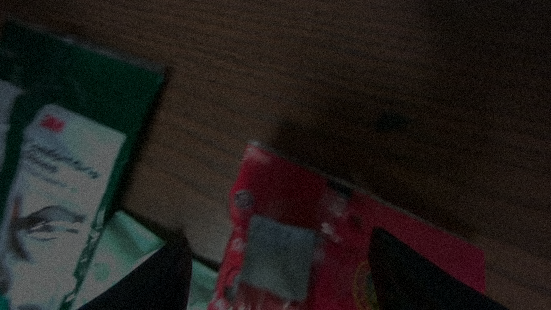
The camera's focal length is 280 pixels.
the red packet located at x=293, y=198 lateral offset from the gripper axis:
Right 0.009 m
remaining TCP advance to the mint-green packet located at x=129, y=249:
0.046 m
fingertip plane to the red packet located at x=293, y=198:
0.029 m
